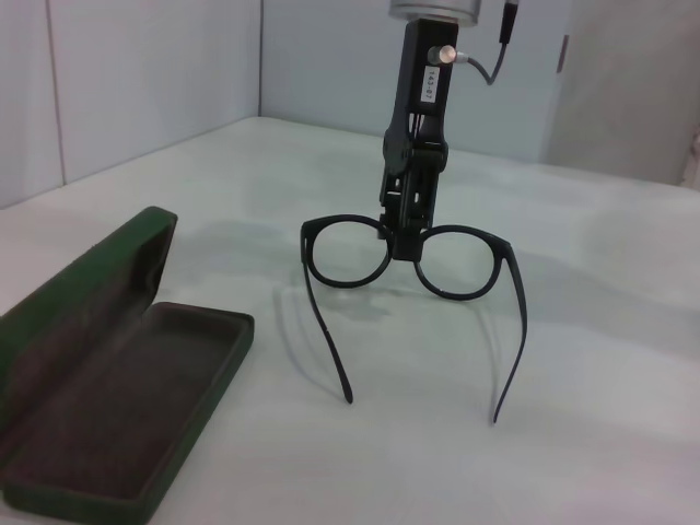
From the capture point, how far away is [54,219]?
54.5cm

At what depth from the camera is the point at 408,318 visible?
446mm

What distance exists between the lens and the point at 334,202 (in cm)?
64.1

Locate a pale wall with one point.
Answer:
[153,77]

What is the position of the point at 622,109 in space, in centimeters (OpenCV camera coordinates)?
(64.2, -35.8, 154.5)

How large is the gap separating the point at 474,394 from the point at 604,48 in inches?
50.96

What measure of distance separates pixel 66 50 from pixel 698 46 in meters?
1.45

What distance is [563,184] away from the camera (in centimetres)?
76.3

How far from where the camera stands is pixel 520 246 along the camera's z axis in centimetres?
57.8

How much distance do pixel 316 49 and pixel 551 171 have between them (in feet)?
1.13

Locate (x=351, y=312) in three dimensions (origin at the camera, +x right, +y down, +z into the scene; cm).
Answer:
(0.6, 3.2, 44.8)

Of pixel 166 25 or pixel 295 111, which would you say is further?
pixel 295 111

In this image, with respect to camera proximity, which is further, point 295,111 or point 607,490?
point 295,111

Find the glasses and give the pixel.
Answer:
[458,263]

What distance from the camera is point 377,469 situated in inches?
12.33

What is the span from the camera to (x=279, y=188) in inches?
26.32

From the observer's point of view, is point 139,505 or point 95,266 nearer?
point 139,505

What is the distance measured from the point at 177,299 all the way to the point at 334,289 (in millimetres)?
108

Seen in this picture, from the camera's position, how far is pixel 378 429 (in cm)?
34.0
